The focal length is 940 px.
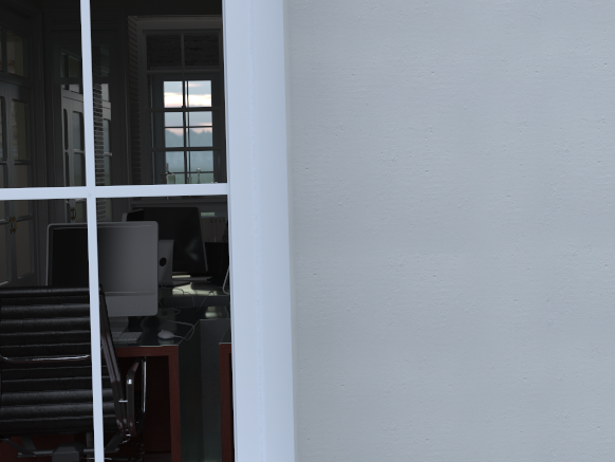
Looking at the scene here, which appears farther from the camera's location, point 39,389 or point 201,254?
point 201,254

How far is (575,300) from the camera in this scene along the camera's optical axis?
1984 millimetres

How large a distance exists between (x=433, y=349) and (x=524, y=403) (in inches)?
9.1

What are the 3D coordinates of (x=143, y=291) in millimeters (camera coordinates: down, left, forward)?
(263, 719, 4220)

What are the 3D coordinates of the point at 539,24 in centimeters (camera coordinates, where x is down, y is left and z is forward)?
(-44, -49, 195)

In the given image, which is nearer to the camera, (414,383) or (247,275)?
(247,275)

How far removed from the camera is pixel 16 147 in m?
6.98

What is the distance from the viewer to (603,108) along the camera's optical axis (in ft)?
6.41

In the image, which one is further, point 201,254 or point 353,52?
point 201,254

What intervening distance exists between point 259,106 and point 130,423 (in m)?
2.20

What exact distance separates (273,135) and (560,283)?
0.70m

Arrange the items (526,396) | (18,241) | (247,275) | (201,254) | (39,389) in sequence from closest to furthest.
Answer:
(247,275) < (526,396) < (39,389) < (201,254) < (18,241)

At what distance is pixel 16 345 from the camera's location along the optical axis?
3.67 metres

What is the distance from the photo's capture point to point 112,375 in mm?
3693

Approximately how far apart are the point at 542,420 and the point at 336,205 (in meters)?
0.64

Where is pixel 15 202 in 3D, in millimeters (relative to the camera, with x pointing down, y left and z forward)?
(-211, 2092, 6943)

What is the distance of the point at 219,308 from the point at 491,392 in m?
2.97

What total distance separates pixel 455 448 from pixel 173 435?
2.11 m

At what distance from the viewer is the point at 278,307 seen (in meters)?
1.86

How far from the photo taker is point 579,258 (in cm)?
198

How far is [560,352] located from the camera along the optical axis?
1992mm

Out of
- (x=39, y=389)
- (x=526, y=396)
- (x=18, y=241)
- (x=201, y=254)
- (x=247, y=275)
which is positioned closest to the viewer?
(x=247, y=275)

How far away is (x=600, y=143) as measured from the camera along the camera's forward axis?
6.43ft
